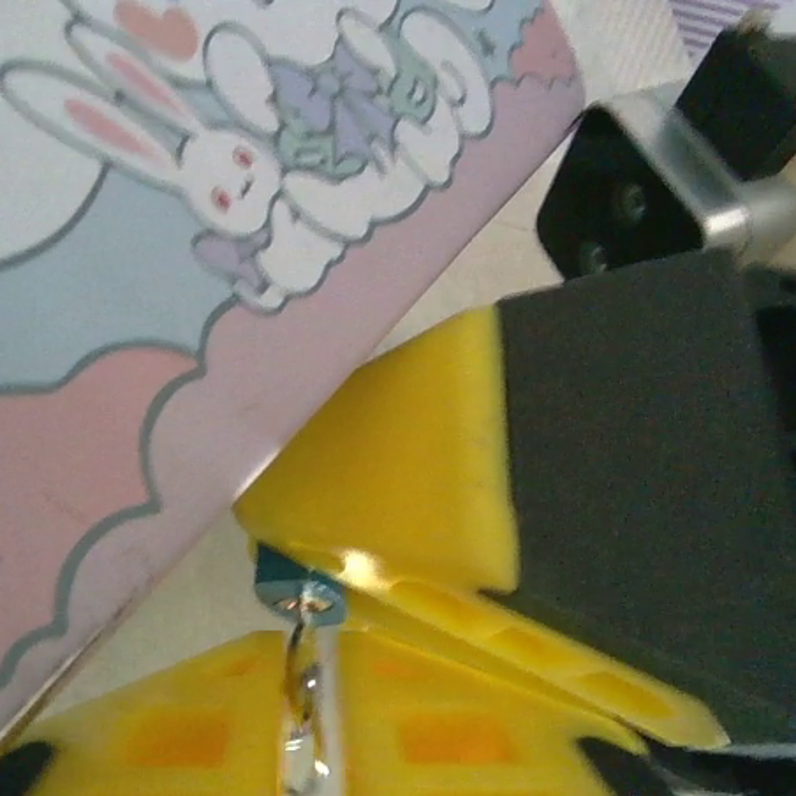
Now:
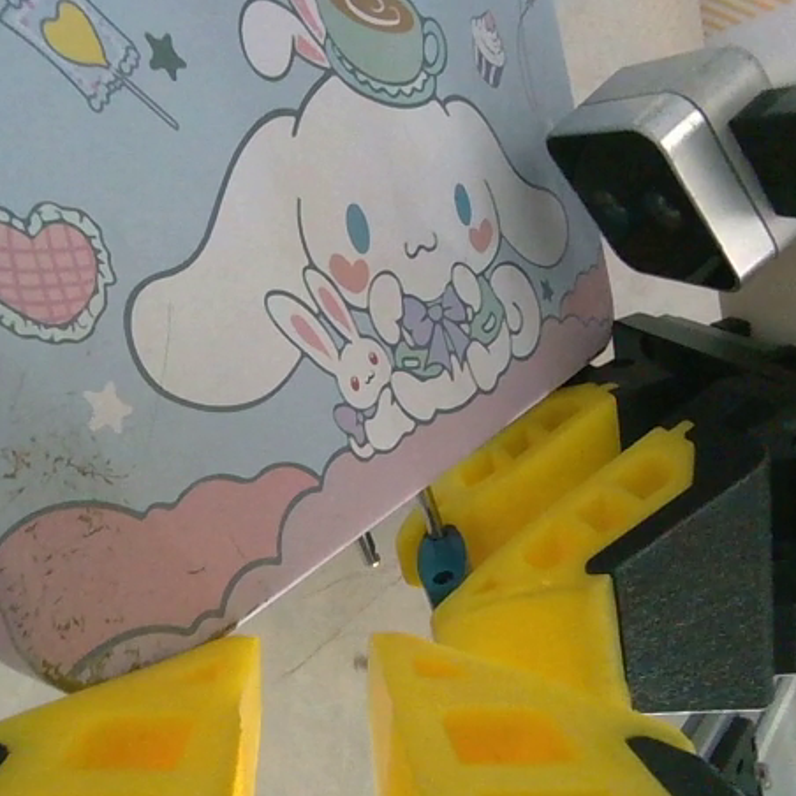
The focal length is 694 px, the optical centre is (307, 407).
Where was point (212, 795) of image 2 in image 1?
on the gripper
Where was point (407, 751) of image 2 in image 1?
on the gripper
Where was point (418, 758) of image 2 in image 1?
on the gripper
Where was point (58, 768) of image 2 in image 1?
on the gripper
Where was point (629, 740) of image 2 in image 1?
on the gripper
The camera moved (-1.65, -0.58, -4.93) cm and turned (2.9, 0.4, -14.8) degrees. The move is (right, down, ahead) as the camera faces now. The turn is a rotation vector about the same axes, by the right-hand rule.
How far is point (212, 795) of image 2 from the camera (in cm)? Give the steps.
Same point in image 1: it moves with the camera, so can't triangulate
Depth by eye: about 5.9 cm
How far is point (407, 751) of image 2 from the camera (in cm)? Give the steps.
Same point in image 1: it moves with the camera, so can't triangulate
Depth by eye: about 6.3 cm
